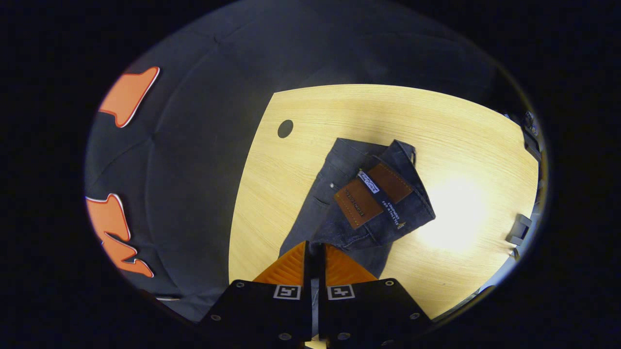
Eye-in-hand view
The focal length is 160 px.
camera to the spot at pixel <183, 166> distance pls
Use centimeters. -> The camera is 28.7 centimeters from the spot at pixel <183, 166>.
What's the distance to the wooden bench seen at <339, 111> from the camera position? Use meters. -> 0.290 meters from the camera.
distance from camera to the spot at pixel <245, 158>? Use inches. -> About 18.1 inches.
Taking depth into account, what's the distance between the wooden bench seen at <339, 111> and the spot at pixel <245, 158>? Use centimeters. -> Best guess: 33.0 centimeters.
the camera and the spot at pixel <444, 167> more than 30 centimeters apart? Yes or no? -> no
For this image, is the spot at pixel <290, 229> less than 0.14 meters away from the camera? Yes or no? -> no
